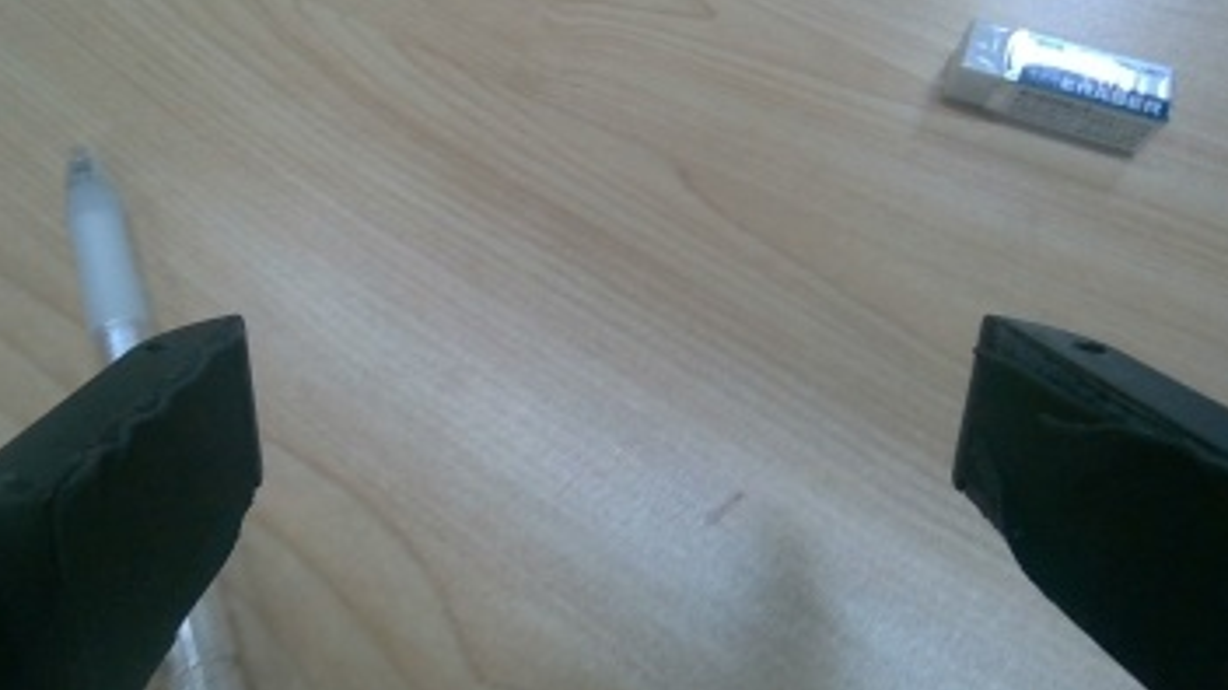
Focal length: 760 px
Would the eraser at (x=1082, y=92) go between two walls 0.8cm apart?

no

